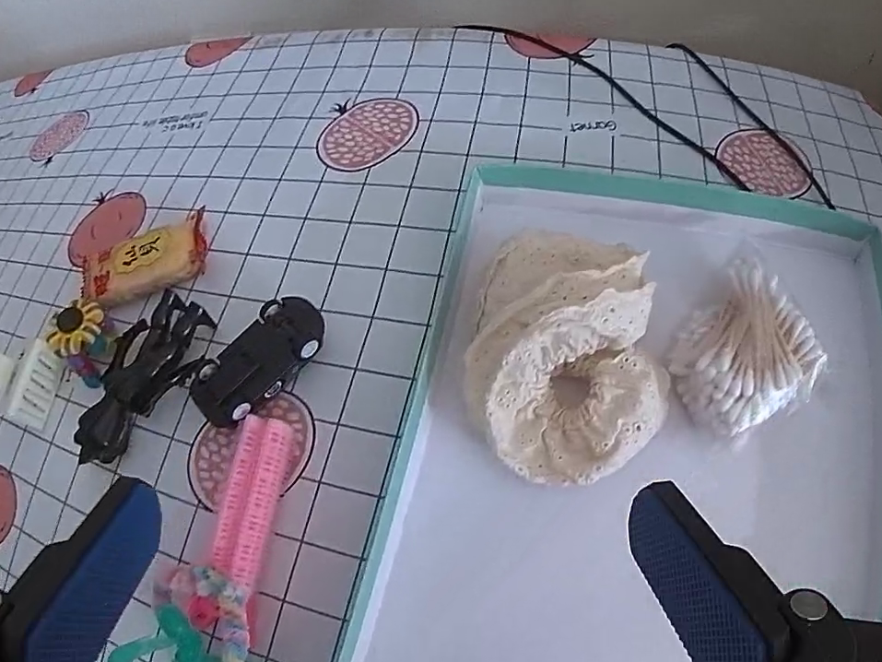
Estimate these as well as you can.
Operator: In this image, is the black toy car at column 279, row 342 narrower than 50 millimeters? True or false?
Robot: true
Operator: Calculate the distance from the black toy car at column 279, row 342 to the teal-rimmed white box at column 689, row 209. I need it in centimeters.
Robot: About 22.0 centimeters.
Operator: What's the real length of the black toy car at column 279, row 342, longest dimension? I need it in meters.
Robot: 0.075 meters end to end.
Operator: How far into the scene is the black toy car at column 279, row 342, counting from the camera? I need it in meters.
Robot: 0.269 meters from the camera.
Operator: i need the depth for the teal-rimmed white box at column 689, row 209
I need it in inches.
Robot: 10.4 inches, roughly.
